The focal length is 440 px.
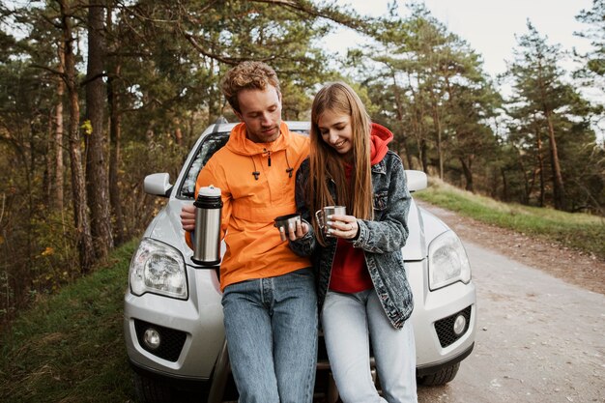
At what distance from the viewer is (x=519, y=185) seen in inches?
1398

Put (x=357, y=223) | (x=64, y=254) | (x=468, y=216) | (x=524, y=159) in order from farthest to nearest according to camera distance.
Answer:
(x=524, y=159), (x=468, y=216), (x=64, y=254), (x=357, y=223)

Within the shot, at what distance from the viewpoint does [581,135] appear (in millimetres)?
28156

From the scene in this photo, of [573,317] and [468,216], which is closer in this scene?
[573,317]

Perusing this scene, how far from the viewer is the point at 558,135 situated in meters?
29.0

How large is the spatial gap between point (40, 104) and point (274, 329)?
1099cm

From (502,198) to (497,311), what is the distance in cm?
3557

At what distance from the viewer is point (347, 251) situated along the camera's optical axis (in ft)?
6.94

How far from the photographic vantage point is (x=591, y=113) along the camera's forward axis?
12883mm

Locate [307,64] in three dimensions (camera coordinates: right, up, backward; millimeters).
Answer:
(103, 2670, -8586)

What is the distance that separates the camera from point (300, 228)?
6.12 ft

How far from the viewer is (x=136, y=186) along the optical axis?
484 inches

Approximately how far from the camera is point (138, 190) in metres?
12.5

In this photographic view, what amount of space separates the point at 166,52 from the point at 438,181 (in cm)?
1589

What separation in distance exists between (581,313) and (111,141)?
10.5 meters

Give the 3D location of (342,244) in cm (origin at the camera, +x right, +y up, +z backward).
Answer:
(19, -20, -212)

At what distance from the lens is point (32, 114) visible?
388 inches

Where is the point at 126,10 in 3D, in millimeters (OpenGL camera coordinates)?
(-2407, 2612, -6023)

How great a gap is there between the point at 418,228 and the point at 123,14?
5.74 metres

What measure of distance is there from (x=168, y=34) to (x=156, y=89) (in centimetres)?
311

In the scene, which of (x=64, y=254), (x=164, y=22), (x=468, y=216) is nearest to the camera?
(x=164, y=22)

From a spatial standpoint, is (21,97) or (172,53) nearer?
(172,53)

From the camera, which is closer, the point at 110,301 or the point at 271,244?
the point at 271,244
